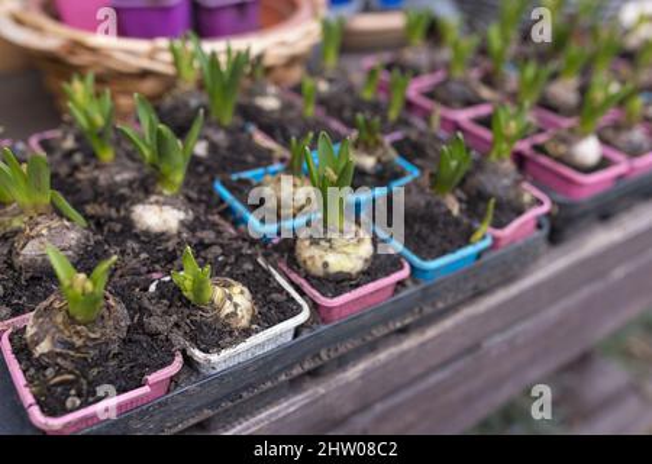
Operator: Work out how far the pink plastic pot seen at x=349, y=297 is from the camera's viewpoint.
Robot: 69.0 cm.
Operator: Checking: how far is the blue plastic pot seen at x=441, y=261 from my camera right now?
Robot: 73.7 cm.
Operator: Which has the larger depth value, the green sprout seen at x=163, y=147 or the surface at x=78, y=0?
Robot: The surface at x=78, y=0.
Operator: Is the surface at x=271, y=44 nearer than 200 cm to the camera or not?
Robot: Yes.
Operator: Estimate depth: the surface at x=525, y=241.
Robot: 80.9 cm.
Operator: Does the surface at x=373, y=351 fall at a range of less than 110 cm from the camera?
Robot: Yes.
